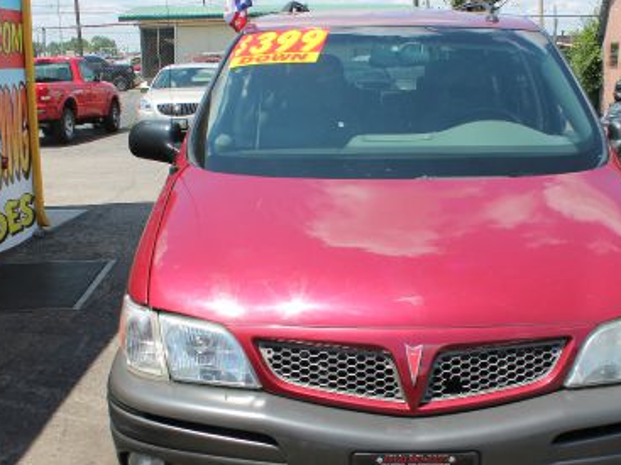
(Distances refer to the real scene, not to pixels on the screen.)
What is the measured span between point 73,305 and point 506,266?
429cm

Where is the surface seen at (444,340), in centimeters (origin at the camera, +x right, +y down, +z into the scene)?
(38, 31, 277)

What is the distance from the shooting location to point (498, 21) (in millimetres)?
4662

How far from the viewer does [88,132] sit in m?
23.3

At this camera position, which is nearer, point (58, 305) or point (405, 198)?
point (405, 198)

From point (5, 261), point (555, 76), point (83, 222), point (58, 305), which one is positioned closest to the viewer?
point (555, 76)

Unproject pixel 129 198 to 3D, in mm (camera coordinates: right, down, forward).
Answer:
(-2137, -396, 11682)

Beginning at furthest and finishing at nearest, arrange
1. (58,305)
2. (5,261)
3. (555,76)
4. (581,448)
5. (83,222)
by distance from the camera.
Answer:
1. (83,222)
2. (5,261)
3. (58,305)
4. (555,76)
5. (581,448)

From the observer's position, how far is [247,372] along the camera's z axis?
9.37 ft

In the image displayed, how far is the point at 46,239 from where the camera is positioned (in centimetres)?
923

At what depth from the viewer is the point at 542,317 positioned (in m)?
2.84

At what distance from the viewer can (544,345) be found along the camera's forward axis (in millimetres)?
2820

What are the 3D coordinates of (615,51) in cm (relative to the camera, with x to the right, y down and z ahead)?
(917, -545, 2920)

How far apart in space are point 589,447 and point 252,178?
1579 mm

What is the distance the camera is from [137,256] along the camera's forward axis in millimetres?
3340

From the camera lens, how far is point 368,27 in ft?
14.7

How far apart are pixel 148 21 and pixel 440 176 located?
5440cm

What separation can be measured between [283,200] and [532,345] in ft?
3.48

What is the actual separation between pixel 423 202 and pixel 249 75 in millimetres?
1292

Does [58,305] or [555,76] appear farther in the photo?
[58,305]

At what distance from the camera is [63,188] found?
13.0 m

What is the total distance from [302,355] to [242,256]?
1.44 ft

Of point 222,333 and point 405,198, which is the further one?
point 405,198
